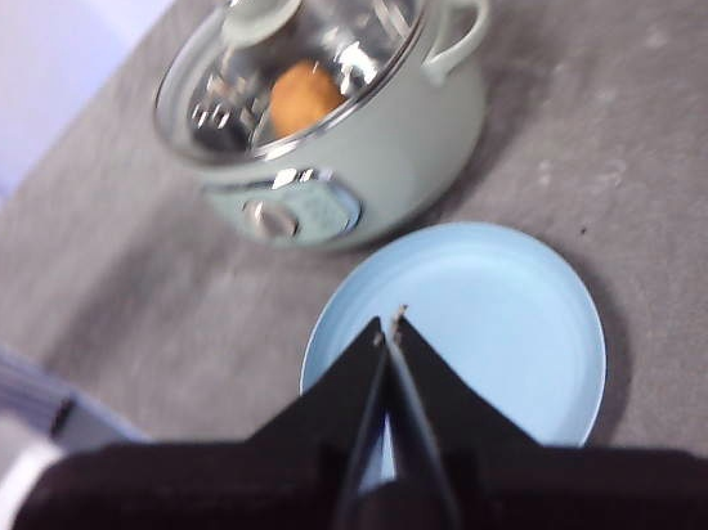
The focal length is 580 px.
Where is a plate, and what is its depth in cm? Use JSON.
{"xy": [494, 299], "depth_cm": 39.3}
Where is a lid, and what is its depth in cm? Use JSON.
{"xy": [308, 31], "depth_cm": 51.4}
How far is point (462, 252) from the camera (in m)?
0.42
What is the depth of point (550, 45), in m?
0.51
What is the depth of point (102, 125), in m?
0.80
